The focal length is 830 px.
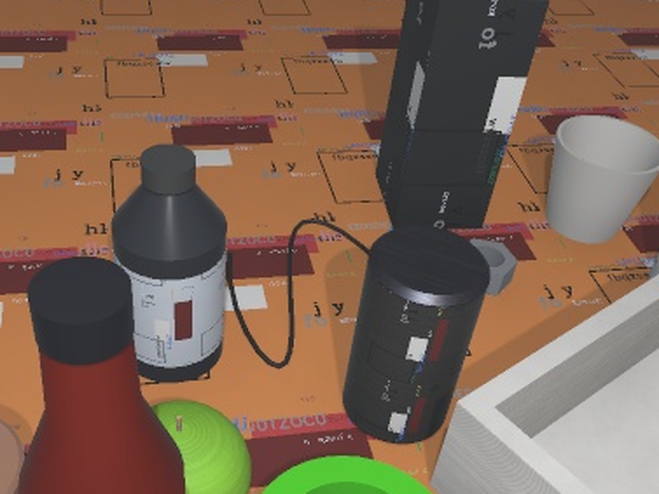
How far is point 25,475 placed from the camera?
28.5 cm

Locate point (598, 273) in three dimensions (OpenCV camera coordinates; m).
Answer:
(0.208, 0.021, 0.652)

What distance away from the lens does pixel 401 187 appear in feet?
2.104

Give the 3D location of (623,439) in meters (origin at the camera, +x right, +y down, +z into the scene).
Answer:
(0.183, 0.120, 0.520)

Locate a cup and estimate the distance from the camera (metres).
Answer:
(596,191), 0.640 metres

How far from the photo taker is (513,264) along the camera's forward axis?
24.23 inches

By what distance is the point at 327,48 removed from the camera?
0.902 meters

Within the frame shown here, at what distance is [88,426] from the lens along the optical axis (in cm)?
25.8

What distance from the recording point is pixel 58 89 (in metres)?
0.777

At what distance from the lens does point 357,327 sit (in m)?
0.472

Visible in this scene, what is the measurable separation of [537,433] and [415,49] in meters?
0.280

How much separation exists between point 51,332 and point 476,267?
0.864 ft

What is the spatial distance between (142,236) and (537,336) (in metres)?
0.291

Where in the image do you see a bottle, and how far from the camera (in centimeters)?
(173,266), 45.7 centimeters

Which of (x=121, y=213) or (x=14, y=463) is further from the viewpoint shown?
(x=121, y=213)

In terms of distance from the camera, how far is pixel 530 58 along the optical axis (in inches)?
23.08

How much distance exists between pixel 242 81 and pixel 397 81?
22.6 cm

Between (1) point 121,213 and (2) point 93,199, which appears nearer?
(1) point 121,213
